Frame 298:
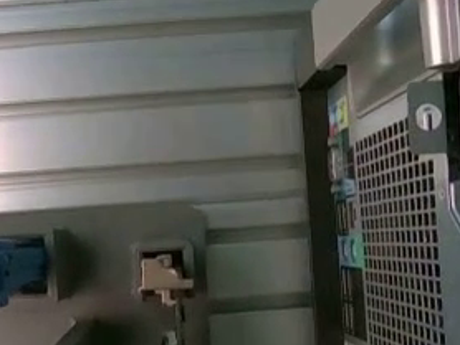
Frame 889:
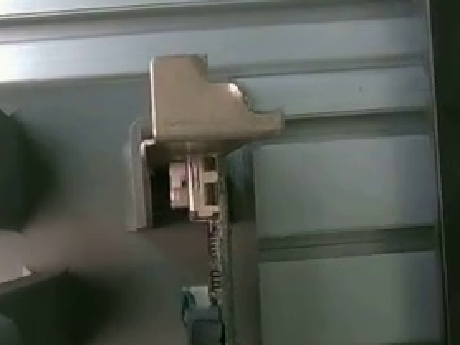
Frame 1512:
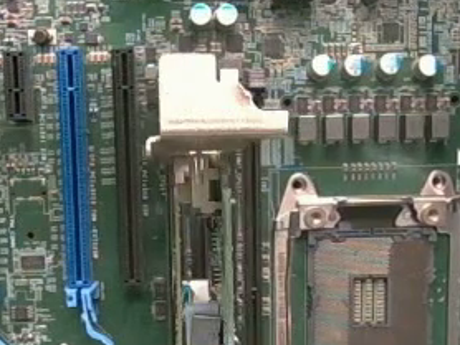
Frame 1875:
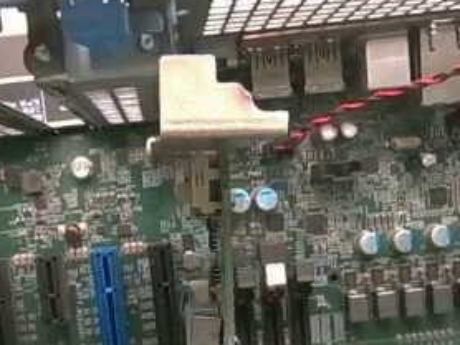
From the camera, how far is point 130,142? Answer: 23.8 centimeters
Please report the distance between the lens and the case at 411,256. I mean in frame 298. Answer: 26.5 centimeters
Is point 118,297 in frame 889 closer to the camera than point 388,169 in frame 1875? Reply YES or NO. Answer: YES
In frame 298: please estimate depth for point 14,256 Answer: 24.8 centimeters
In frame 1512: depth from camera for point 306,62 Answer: 26.5 centimeters
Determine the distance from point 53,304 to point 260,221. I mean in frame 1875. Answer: 8.1 centimeters
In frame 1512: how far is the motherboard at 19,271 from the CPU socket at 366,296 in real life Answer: 14.0 centimeters
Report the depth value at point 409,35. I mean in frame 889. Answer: 23.2 centimeters
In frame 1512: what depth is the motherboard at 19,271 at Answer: 25.1 centimeters
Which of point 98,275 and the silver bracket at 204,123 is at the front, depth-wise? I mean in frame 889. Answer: The silver bracket at 204,123
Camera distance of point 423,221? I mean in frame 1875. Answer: 24.8 centimeters
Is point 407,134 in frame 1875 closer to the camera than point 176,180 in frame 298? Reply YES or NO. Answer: YES
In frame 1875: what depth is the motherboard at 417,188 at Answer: 24.8 centimeters
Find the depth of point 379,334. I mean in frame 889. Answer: 22.3 centimeters
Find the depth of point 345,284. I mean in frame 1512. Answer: 26.3 centimeters
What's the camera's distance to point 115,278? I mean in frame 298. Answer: 35.7 centimeters
